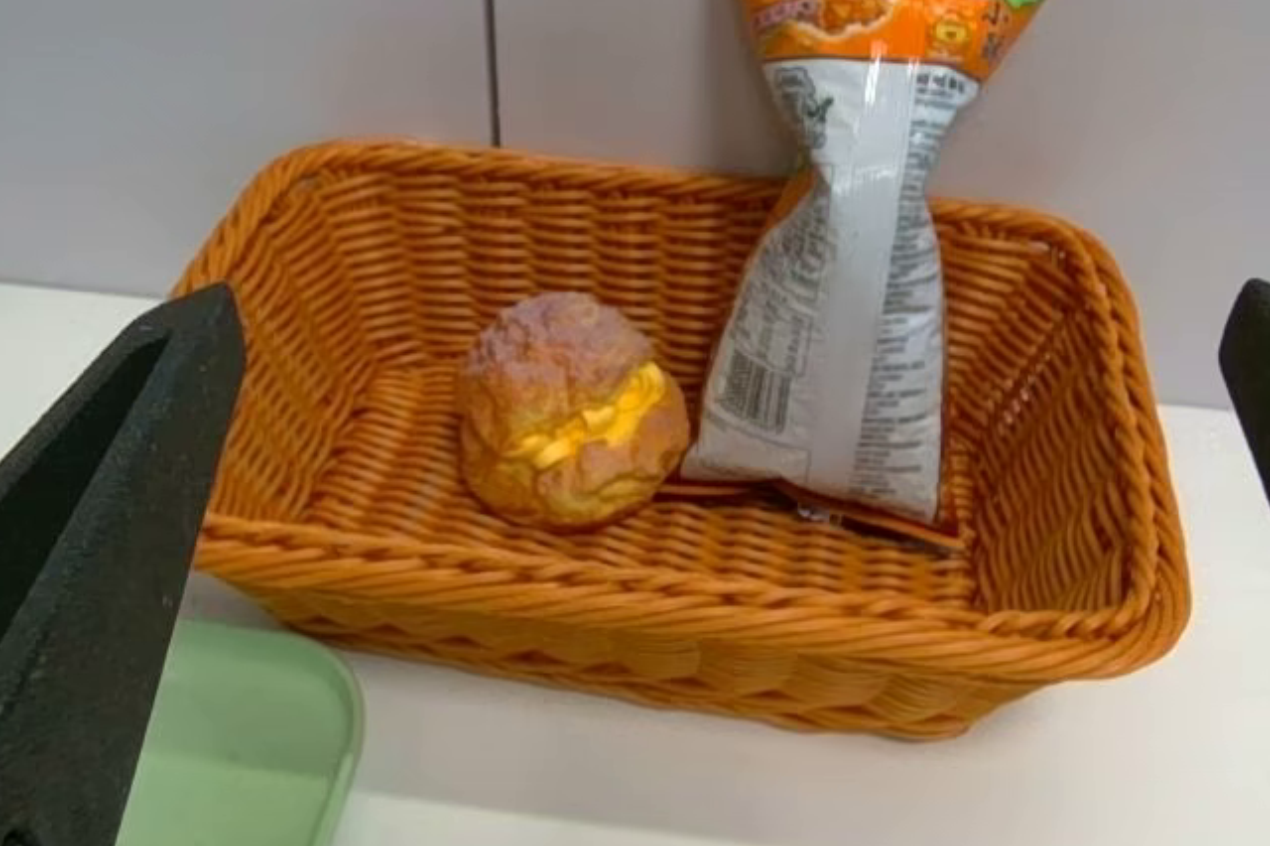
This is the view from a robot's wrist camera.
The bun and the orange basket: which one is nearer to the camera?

orange basket

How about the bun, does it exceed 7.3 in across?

No.

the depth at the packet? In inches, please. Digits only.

14.4

